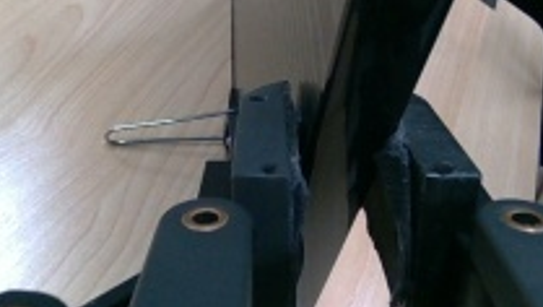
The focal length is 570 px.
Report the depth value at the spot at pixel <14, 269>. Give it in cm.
25.3 cm.

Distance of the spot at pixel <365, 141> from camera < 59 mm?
No.

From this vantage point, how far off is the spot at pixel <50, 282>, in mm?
257 mm.

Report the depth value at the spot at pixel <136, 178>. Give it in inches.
12.0 in.

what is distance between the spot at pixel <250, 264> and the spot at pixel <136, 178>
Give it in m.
0.246 m.

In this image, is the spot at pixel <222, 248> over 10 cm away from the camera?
No.

